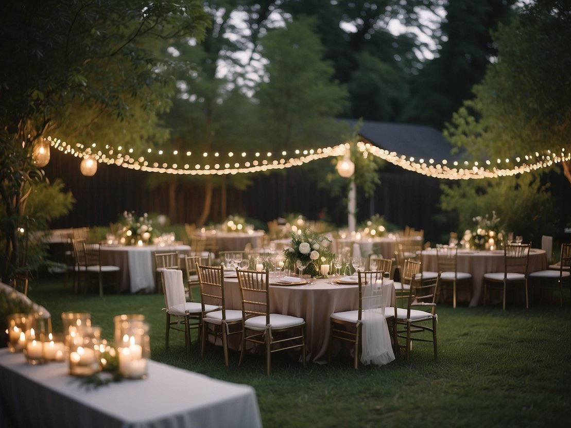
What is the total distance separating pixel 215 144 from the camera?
18.4 meters

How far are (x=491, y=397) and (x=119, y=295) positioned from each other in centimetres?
761

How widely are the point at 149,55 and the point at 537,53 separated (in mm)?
7262

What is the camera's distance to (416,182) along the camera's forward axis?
20.3 m

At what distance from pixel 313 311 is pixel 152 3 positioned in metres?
5.26

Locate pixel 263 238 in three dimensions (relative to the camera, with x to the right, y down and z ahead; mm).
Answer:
(-499, 565, 14271)

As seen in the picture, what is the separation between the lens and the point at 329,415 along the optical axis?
4.76m

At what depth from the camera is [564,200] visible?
1677cm

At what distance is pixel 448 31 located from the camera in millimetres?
29860

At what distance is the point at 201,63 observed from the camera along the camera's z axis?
2008 cm

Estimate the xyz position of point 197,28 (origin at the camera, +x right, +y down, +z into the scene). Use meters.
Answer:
(-1.31, -2.78, 9.26)

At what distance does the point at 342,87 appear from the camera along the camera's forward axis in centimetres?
1967

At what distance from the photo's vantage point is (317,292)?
627cm

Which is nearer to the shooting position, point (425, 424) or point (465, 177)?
point (425, 424)

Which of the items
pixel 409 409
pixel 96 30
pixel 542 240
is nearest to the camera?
pixel 409 409

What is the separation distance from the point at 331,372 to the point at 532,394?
5.95ft

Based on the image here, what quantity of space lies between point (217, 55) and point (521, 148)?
1144 centimetres

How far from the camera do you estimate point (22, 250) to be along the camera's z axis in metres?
8.69

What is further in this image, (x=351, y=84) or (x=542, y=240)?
(x=351, y=84)

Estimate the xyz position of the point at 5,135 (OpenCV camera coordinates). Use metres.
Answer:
(-3.44, -0.97, 7.62)

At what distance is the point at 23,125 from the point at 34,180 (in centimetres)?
82

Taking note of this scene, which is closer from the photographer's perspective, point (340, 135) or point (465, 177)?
point (465, 177)

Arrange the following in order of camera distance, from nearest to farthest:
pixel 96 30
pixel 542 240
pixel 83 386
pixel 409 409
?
1. pixel 83 386
2. pixel 409 409
3. pixel 96 30
4. pixel 542 240
